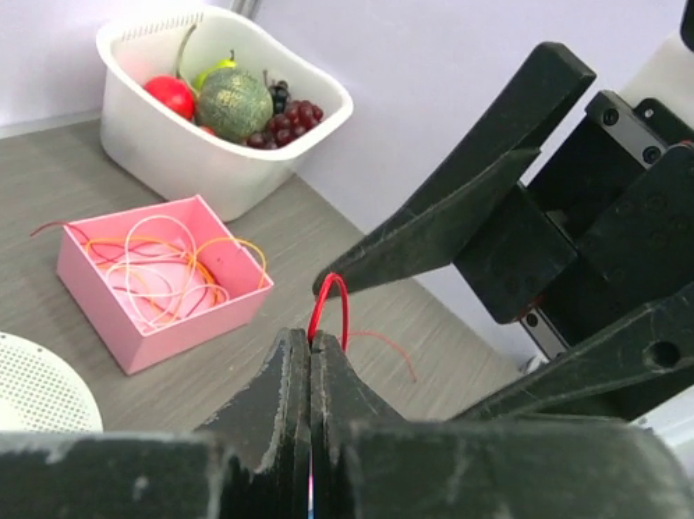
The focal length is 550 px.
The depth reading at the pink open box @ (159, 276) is 24.5 inches.
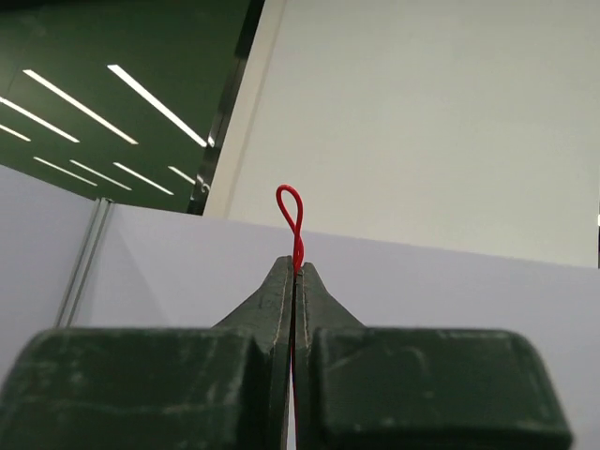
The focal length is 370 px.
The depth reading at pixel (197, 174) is 55.6 inches.
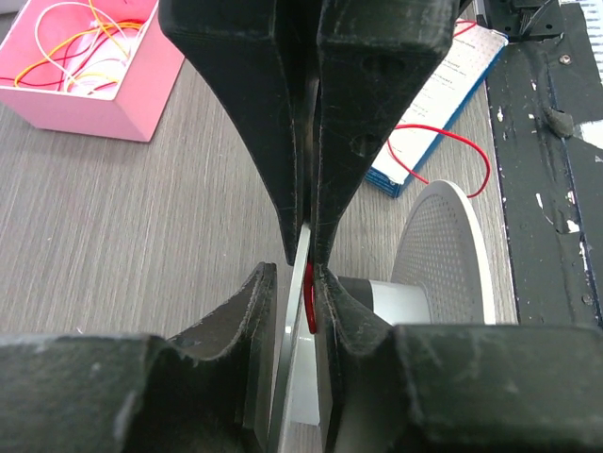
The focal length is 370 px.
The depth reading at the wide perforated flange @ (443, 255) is 6.6 inches.
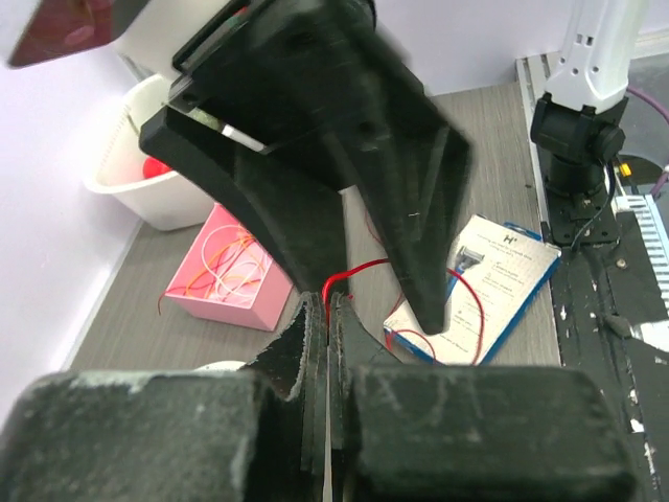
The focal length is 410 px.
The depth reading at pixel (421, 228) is 5.9 inches.
